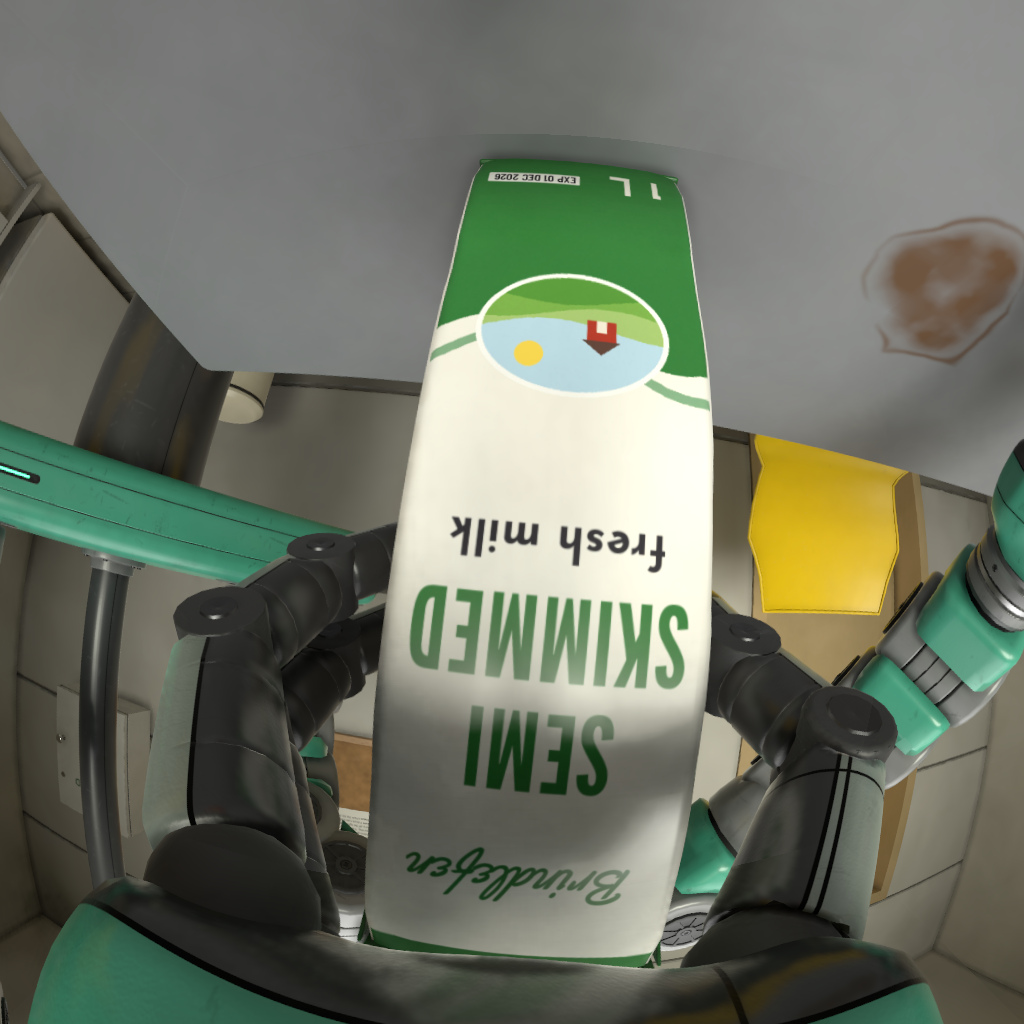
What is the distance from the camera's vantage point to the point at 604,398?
0.101 metres

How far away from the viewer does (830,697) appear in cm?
7.2

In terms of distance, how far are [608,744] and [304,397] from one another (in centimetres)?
167.9

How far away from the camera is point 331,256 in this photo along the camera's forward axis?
177 mm

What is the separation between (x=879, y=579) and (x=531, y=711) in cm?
114.0

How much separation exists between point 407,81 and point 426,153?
29mm

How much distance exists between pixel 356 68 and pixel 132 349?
461 mm

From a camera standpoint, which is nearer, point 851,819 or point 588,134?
point 851,819

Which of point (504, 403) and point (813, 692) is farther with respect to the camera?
point (504, 403)

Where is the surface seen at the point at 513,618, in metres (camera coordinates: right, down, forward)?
(0.000, 0.020, 0.091)

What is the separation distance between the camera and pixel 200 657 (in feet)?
0.188

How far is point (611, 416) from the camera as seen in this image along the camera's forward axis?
0.100 m

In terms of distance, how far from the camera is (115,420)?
0.362 m

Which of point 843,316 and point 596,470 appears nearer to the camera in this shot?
point 596,470

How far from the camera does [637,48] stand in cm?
8.2

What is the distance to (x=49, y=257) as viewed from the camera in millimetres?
743

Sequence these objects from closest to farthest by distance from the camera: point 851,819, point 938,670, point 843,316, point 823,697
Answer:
point 851,819 → point 823,697 → point 843,316 → point 938,670

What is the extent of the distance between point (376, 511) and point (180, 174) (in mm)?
1371

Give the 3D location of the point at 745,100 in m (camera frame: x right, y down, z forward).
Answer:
(0.066, -0.117, 0.090)

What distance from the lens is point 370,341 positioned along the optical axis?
0.801 ft

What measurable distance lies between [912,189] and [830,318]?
81 mm

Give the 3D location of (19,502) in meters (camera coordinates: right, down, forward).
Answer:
(-0.393, -0.008, 0.240)

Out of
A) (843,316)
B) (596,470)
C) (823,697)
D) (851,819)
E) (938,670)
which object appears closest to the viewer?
(851,819)
